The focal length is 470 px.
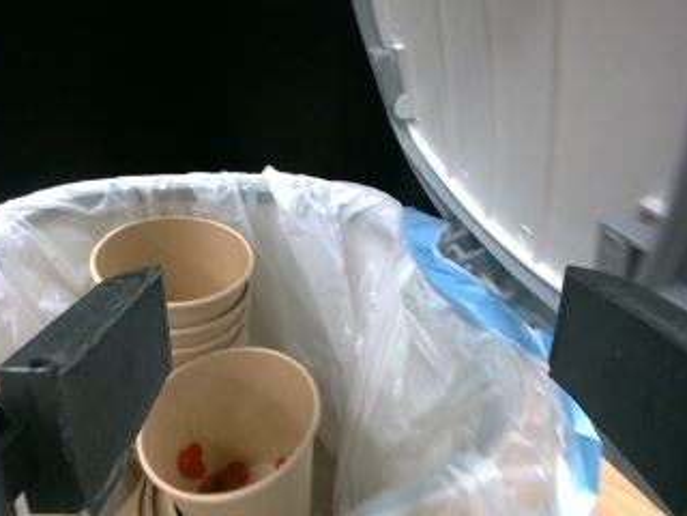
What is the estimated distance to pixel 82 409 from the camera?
0.063m

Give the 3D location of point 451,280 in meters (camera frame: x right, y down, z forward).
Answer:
(0.043, 0.009, 0.190)

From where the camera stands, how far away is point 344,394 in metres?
0.268

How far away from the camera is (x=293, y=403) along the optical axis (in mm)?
219

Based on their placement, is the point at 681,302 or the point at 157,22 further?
the point at 157,22

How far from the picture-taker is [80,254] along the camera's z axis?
226 mm

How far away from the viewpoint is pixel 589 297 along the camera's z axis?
8.4 centimetres

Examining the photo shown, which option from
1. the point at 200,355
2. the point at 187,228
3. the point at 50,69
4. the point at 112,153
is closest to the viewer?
the point at 200,355

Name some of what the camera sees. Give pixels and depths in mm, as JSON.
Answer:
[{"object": "thin liner", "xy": [383, 323], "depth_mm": 229}, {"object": "cup", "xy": [232, 431], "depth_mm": 244}]

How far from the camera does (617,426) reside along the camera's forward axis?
8.1 centimetres

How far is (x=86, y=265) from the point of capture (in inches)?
9.04

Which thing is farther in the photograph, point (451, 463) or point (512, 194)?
point (512, 194)

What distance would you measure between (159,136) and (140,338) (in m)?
0.607

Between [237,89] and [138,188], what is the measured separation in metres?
0.450

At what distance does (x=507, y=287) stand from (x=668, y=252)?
9.1 centimetres

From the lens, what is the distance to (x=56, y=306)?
0.708ft

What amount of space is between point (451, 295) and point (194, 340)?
11.2 cm

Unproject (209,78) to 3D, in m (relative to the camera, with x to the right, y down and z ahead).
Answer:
(-0.177, -0.237, 0.606)
